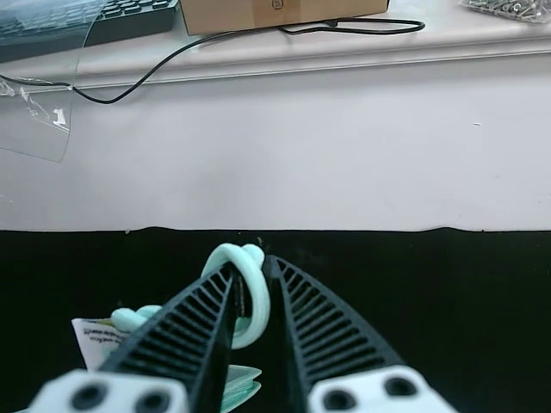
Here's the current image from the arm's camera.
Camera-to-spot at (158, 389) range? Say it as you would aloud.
Seventy-four millimetres.

